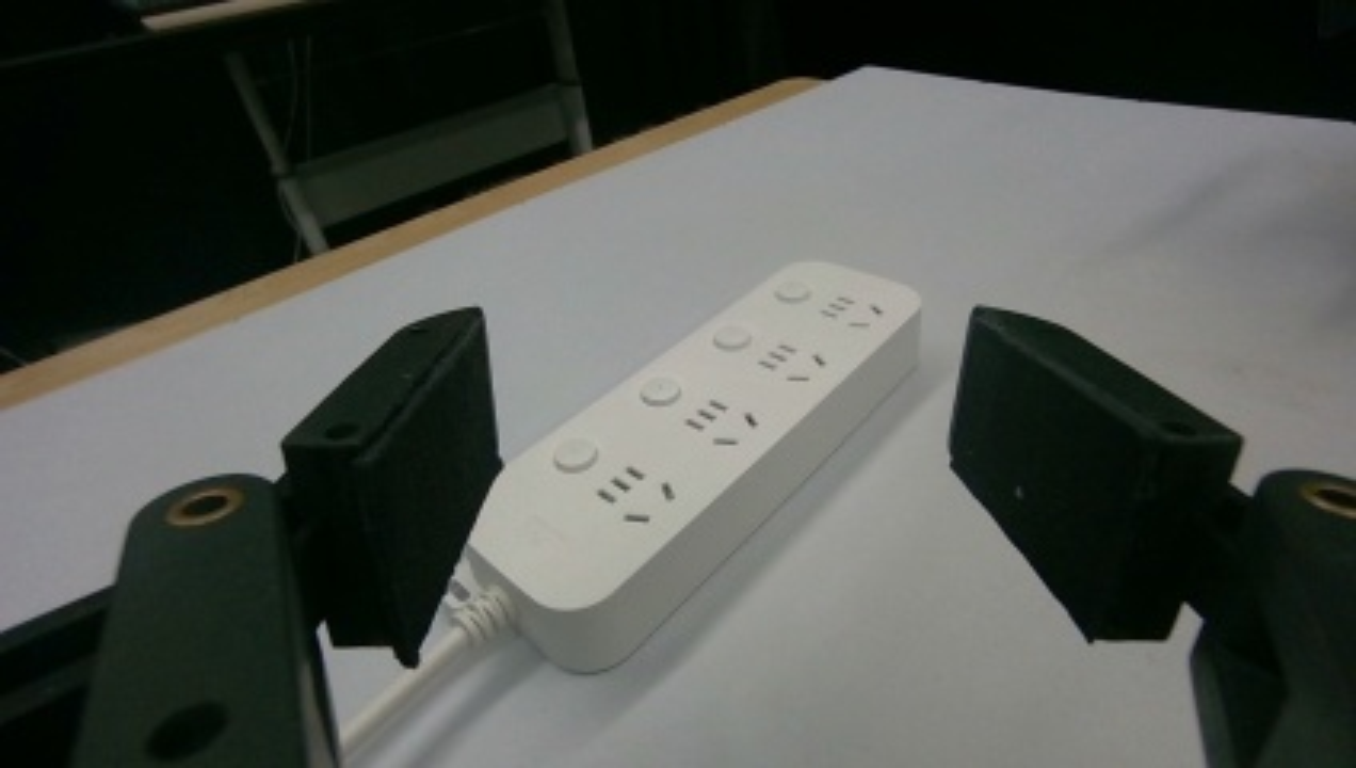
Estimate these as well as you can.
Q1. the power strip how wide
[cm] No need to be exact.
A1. roughly 8cm

